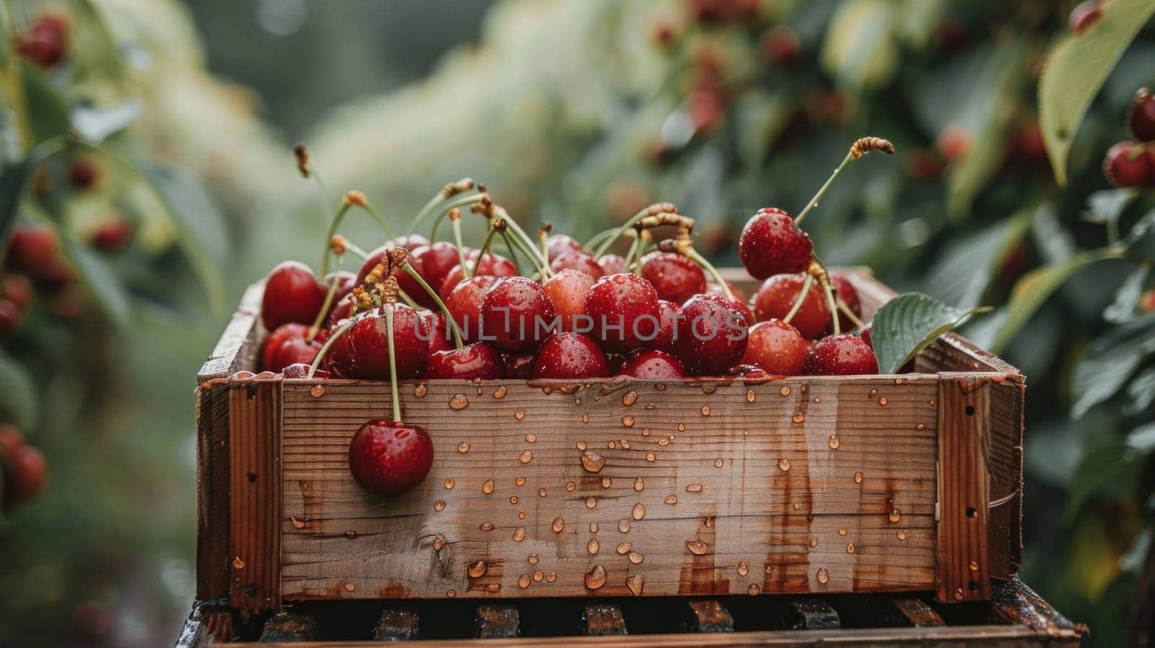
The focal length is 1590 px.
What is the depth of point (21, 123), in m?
0.713
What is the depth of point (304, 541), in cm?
47.0
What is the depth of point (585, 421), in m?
0.470
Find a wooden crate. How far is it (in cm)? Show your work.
Position in the image: (613, 485)
Opposite edges: (198, 485), (1018, 480)
Size in pixels = √((1018 − 198)² + (485 − 480)²) = 820 px
Actual size ≈ 24.5 cm
Distance from the camera = focal length × actual size ÷ size in pixels = 1590 × 24.5 ÷ 820 = 47.5 cm
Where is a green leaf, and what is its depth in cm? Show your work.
Position in the image: (194, 225)
Opposite edges: (167, 167), (224, 310)
Size in pixels = √((224 − 167)² + (310 − 167)²) = 154 px
Actual size ≈ 6.6 cm
Distance from the camera = focal length × actual size ÷ size in pixels = 1590 × 6.6 ÷ 154 = 68.1 cm
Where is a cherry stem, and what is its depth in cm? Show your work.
Position in the image: (393, 363)
Opposite edges: (387, 302), (398, 422)
Size in pixels = √((398 − 387)² + (422 − 302)²) = 121 px
Actual size ≈ 3.5 cm
Distance from the camera = focal length × actual size ÷ size in pixels = 1590 × 3.5 ÷ 121 = 46.0 cm
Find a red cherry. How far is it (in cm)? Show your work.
Position in the image: (375, 347)
Opposite edges: (325, 362), (430, 333)
Size in pixels = √((430 − 325)² + (362 − 333)²) = 109 px
Actual size ≈ 3.2 cm
Distance from the camera = focal length × actual size ÷ size in pixels = 1590 × 3.2 ÷ 109 = 46.7 cm
